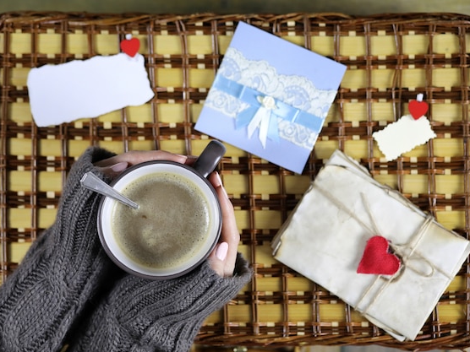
> Estimate the distance from the camera to the blue greeting card @ (270, 98).
85.6 cm.
> How much length does the small white card @ (86, 89) have?
13.1 cm.
> What's the camera depth reading for the ceramic coffee mug @ (162, 217)?
70.9 cm.
> Determine the physical width of the ceramic coffee mug @ (162, 217).
11.0 cm.
> Can you tell how far the small white card @ (86, 89) is from the camera?
85.6 cm.
